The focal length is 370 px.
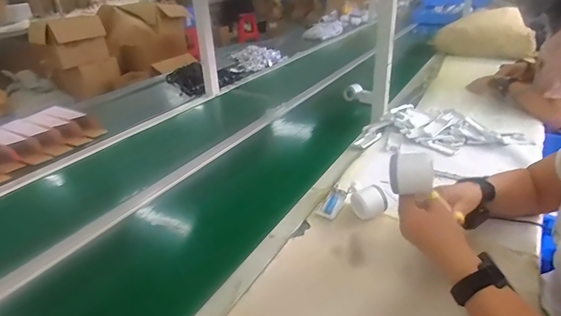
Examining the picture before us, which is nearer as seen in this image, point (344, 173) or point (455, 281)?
point (455, 281)

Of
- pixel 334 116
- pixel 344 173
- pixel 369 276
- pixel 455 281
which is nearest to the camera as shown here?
pixel 455 281

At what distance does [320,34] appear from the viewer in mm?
2265

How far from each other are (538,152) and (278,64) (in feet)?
3.85

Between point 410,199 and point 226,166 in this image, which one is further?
point 226,166

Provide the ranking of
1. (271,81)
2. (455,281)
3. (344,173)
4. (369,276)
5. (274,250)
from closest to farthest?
(455,281) < (369,276) < (274,250) < (344,173) < (271,81)

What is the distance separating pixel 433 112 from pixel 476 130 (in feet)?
0.43

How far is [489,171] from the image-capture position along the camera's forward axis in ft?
2.83

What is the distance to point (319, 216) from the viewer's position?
73.8 centimetres

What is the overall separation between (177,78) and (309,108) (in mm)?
644

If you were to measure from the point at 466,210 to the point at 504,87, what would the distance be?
831 millimetres

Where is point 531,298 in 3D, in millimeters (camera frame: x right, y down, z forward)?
(389, 218, 574)

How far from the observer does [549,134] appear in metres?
1.09

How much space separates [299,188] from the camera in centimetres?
151.1

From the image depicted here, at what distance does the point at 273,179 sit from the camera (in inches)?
59.77

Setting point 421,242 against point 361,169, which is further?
point 361,169

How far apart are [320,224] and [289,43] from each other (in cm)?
174.1

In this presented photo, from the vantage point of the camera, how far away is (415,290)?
1.837ft

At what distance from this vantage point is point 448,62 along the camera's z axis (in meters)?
1.70

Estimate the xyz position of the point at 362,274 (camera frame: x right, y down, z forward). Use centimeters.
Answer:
(13.4, 19.0, 60.6)

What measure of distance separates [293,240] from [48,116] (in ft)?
3.06

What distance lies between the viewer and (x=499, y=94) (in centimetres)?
125.0

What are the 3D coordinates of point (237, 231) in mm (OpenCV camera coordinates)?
(-179, 305, 1539)
